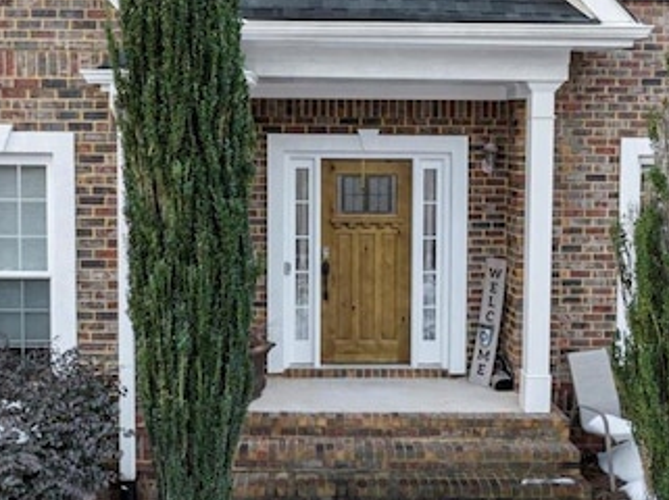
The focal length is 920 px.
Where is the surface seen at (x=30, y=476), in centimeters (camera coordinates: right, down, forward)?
(-158, 117, 482)

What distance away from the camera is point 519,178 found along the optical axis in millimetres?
8335

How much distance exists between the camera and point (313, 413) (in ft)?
25.7

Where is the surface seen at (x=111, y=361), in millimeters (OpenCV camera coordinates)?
(-1601, 796, 6635)

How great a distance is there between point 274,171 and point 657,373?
4.21 metres

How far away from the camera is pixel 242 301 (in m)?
5.48

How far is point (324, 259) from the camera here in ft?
29.9

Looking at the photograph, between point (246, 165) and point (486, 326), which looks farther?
point (486, 326)

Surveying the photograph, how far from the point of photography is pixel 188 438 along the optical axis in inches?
217

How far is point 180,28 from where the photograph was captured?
16.7ft

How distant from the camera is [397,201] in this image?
9057 millimetres

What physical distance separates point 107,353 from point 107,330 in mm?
169

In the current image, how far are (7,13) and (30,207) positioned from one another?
1380 mm

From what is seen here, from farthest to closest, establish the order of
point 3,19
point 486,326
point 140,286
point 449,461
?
point 486,326 > point 449,461 > point 3,19 > point 140,286

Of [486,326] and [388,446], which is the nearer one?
[388,446]

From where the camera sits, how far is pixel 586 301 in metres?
8.33

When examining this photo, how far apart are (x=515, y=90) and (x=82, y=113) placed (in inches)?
148

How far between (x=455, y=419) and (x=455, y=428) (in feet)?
0.23

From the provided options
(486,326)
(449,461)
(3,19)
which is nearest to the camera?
(3,19)

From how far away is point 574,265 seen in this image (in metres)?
8.30

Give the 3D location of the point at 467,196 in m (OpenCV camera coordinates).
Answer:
(1.29, -0.52, 8.95)

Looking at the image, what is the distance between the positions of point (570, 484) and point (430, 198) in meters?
3.02

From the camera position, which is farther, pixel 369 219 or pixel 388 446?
pixel 369 219
